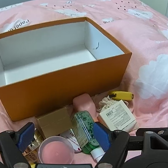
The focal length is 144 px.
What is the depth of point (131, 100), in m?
0.332
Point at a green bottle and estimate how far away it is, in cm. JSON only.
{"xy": [85, 131], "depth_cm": 25.3}
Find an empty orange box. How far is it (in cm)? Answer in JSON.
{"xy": [62, 95], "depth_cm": 30.4}
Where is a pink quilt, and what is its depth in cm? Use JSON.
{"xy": [159, 43], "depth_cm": 31.1}
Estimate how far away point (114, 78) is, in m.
0.339
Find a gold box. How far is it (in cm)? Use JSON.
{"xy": [54, 122], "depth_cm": 26.4}
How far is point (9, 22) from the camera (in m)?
0.636
